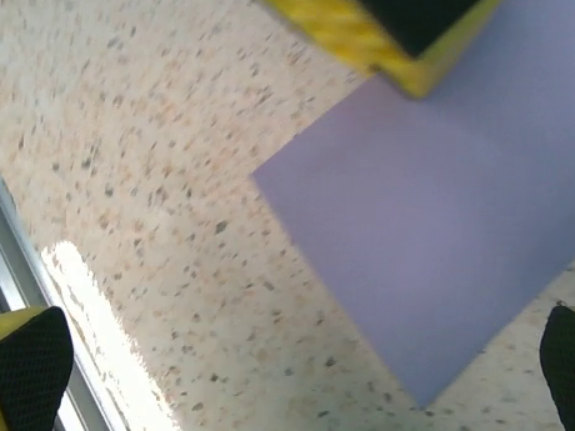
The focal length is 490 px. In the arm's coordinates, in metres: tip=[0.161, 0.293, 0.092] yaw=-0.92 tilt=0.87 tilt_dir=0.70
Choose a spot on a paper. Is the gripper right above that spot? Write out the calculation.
Paper: pixel (436, 211)
Going straight down, the gripper lands at: (319, 345)
Gap right in the picture ≈ 0.042 m
Gap up in the picture ≈ 0.042 m
Picture right, in the arm's axes = (cos(yaw), sin(yaw)) = (cos(-0.92), sin(-0.92)) = (0.606, -0.796)
Picture up, in the arm's axes = (-sin(yaw), cos(yaw)) = (0.796, 0.606)
Move = gap right × picture right + gap up × picture up = 0.042 × (0.606, -0.796) + 0.042 × (0.796, 0.606) = (0.059, -0.008) m
Target = tip + move = (0.161, 0.293) + (0.059, -0.008) = (0.220, 0.285) m
Length of the move = √(0.059² + (-0.008)²) = 0.060 m
Lined up (within 0.02 m)? 0.060 ≥ 0.02, so no
